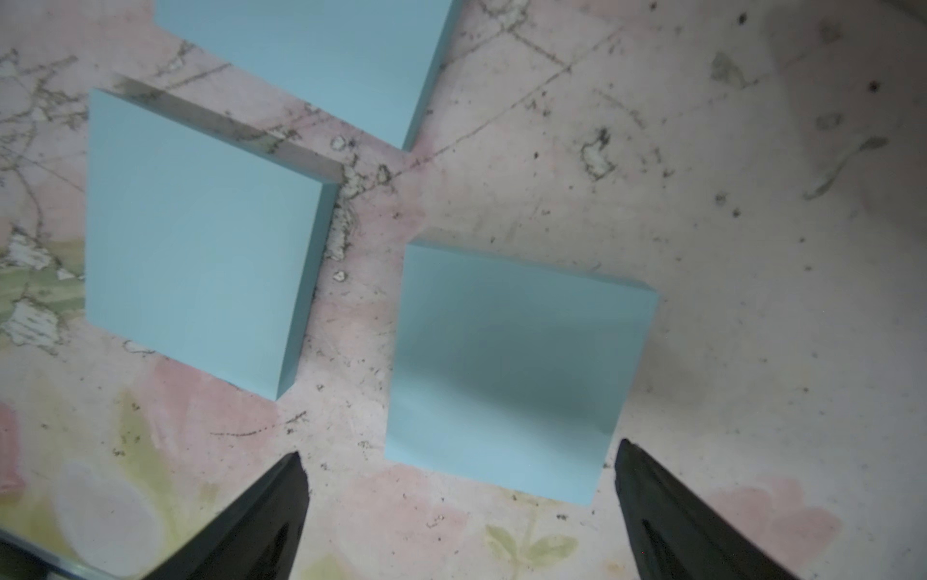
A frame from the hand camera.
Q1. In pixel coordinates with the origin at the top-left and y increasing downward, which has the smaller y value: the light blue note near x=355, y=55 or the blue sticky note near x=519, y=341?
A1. the light blue note

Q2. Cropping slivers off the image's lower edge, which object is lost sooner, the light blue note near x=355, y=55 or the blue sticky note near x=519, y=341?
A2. the blue sticky note

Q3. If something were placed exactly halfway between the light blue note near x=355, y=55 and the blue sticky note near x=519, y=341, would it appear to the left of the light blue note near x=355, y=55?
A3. no

